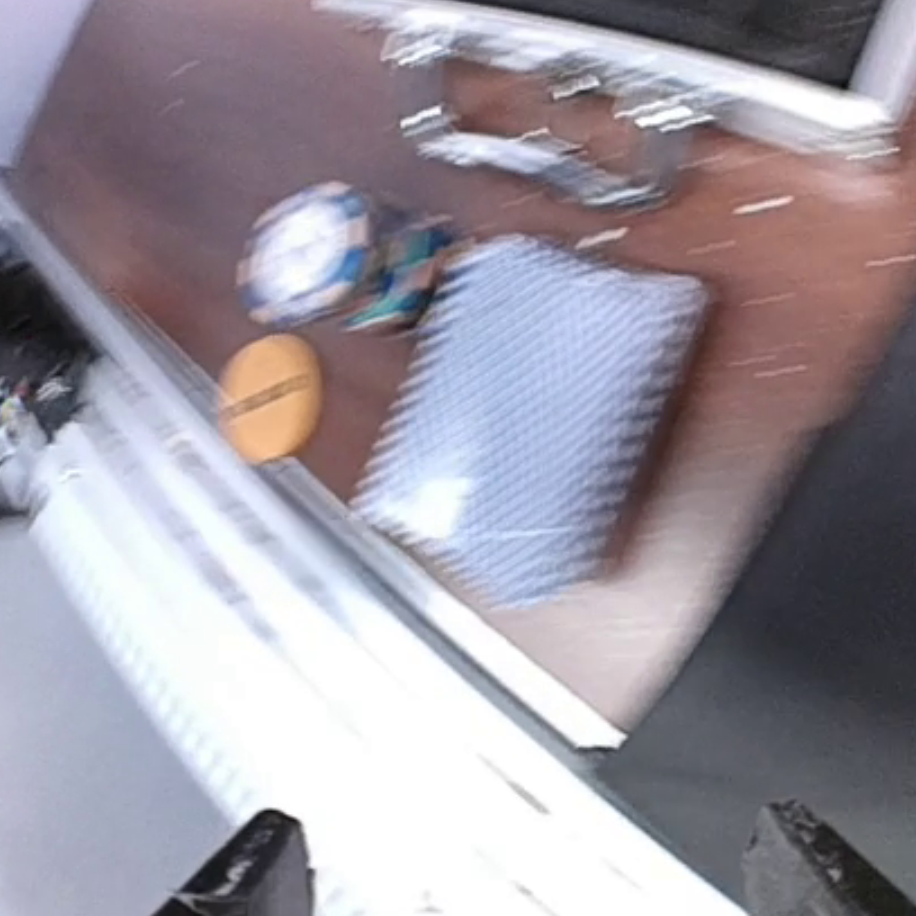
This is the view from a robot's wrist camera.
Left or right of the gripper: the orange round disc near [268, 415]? left
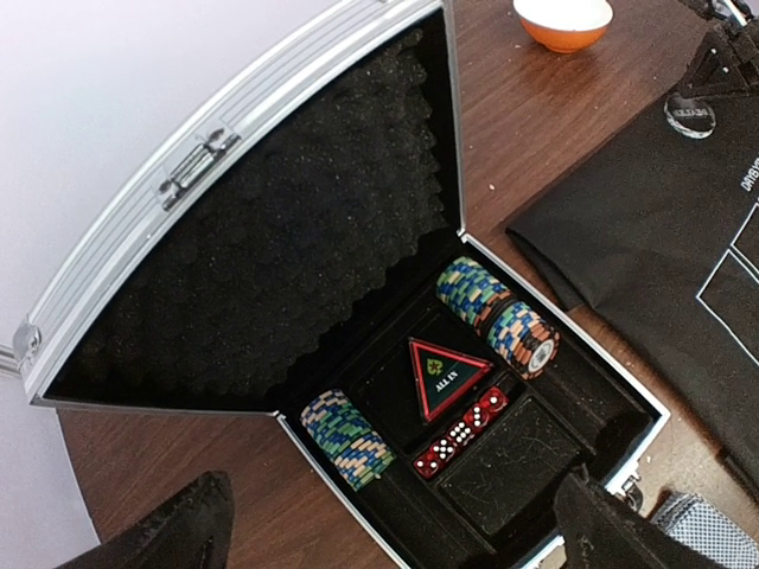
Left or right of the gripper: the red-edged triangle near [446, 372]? right
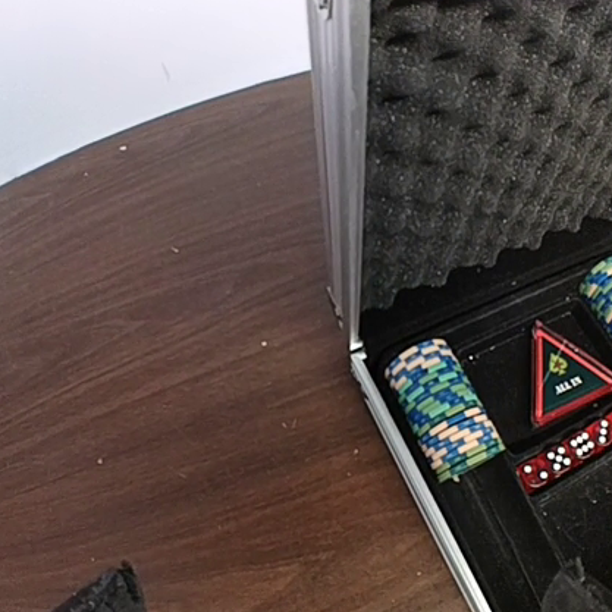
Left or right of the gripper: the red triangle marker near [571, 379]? right
